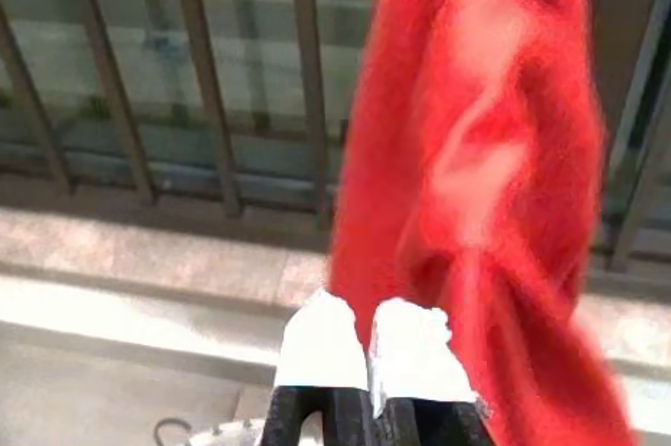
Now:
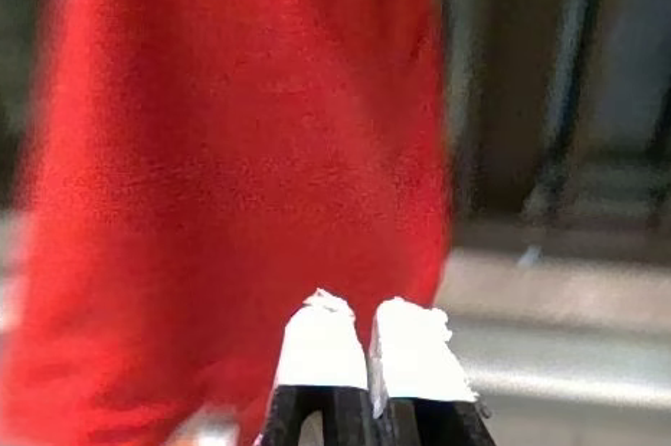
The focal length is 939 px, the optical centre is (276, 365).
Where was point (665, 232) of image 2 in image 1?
out of view
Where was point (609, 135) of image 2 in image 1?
out of view
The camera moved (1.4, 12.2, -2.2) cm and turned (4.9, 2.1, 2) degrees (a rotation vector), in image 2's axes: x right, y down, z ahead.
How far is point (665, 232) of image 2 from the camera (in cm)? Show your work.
Same point in image 1: out of view, so can't triangulate
Depth ≈ 118.4 cm
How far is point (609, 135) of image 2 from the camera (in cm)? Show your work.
Same point in image 1: out of view, so can't triangulate
Depth ≈ 108.7 cm
